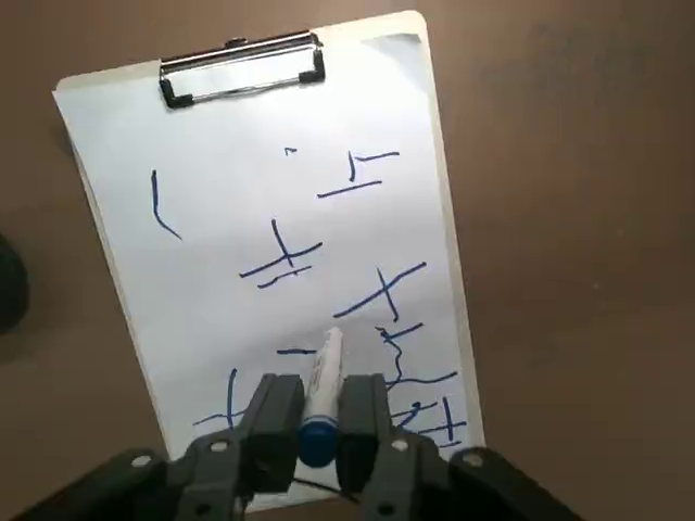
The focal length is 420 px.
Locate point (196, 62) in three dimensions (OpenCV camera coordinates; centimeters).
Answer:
(-9.0, -11.8, 24.4)

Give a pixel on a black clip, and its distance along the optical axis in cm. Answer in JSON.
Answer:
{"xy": [240, 66], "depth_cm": 24.5}

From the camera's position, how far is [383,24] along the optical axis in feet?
0.80

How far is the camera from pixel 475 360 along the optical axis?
0.29 m

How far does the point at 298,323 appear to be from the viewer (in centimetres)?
27.9

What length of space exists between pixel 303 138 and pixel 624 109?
201 mm

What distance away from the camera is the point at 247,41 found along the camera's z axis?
245 mm

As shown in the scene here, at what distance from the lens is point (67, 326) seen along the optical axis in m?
0.28

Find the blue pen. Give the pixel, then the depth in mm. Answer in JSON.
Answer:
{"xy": [324, 381], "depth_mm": 151}

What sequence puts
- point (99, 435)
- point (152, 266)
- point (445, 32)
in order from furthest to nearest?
point (99, 435) → point (152, 266) → point (445, 32)

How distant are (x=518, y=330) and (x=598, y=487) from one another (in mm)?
147

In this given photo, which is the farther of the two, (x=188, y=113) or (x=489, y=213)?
(x=489, y=213)

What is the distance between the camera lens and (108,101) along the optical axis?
247 mm

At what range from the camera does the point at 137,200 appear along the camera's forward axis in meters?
0.26

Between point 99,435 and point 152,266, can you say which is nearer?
point 152,266

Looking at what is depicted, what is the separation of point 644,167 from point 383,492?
0.28 m

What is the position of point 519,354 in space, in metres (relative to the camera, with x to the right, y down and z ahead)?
(0.117, 0.062, 0.291)

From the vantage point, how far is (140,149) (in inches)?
9.96

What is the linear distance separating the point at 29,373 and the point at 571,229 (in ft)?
1.23
